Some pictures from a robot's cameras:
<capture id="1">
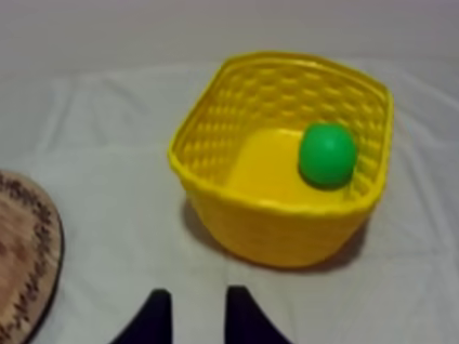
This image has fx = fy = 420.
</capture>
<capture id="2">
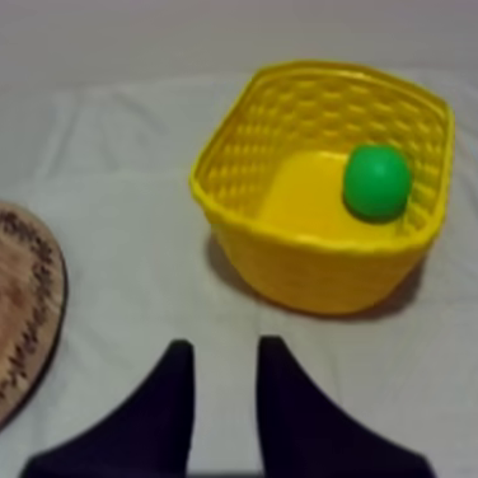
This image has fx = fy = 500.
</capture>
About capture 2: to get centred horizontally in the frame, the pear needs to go left.
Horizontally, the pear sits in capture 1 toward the right.
